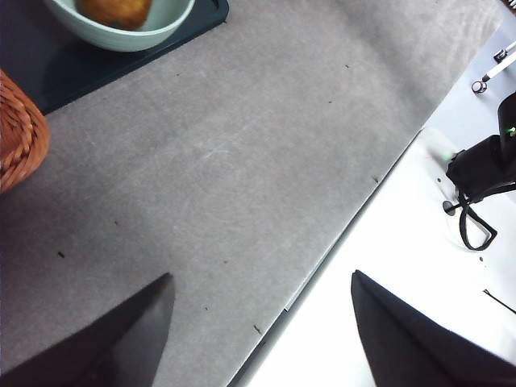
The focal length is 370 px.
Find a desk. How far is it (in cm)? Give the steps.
Location: (242, 161)
Endpoints: (115, 82), (329, 244)
Span in pixels = √((329 - 115)² + (244 - 82)²) = 268 px
Real span ≈ 25.1 cm
Distance = focal length × real span / span in pixels = 370 × 25.1 / 268 = 34.7 cm
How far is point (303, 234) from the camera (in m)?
0.35
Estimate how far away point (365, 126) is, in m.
0.45
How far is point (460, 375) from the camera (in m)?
0.07
